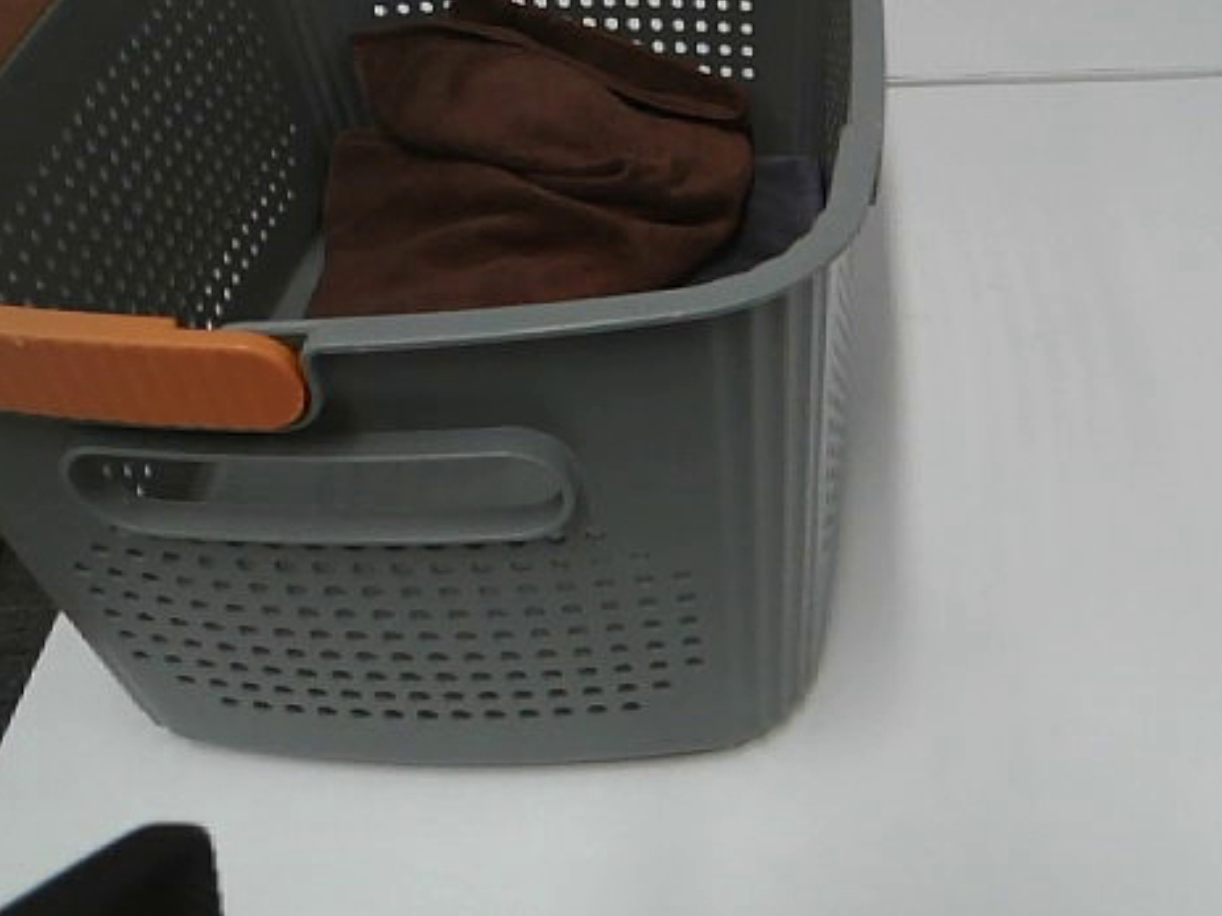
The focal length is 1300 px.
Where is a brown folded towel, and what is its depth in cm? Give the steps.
Position in the image: (531, 170)
Edge pixels: (329, 160), (751, 142)
Apparent size = sqrt((751 - 329)^2 + (160 - 142)^2) = 422 px
True size: about 20.1 cm
Distance from the camera = focal length * true size / apparent size = 1300 * 20.1 / 422 = 61.9 cm
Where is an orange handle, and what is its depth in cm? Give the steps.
Position in the image: (96, 357)
Edge pixels: (103, 421), (111, 316)
Apparent size = sqrt((111 - 103)^2 + (421 - 316)^2) = 105 px
True size: about 2.3 cm
Distance from the camera = focal length * true size / apparent size = 1300 * 2.3 / 105 = 28.5 cm
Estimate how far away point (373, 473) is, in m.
0.453
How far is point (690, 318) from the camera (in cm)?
26.7
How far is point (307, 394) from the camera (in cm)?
27.6
